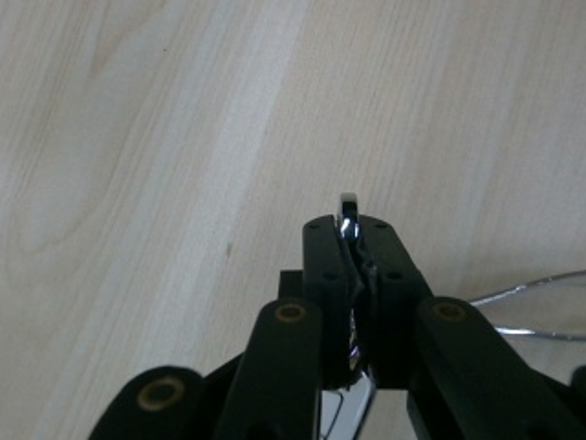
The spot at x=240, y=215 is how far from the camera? 5.6 inches
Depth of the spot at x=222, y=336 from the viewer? 5.5 inches
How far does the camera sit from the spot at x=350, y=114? 5.5 inches
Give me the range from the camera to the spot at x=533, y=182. 5.2 inches
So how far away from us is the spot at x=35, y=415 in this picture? 5.7 inches
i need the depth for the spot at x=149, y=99 5.8 inches
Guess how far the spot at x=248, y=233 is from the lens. 5.6 inches
